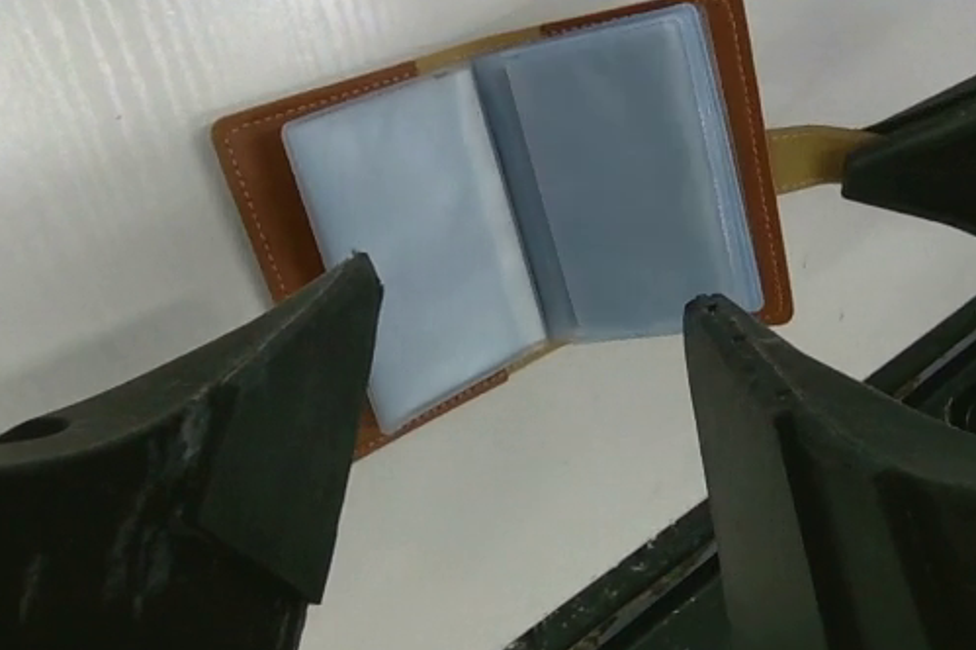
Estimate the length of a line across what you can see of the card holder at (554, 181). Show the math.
Actual size ≈ 13.9 cm
Opposite edges: (273, 291), (766, 137)
Apparent size = sqrt((766 - 273)^2 + (291 - 137)^2) = 516 px
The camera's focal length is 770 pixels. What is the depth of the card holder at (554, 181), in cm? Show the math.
Distance = focal length * actual size / apparent size = 770 * 13.9 / 516 = 20.7 cm
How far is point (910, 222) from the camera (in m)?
0.360
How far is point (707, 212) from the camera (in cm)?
20.5
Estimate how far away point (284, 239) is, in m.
0.202
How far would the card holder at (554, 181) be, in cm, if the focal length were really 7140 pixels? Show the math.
Distance = focal length * actual size / apparent size = 7140 * 13.9 / 516 = 192.3 cm
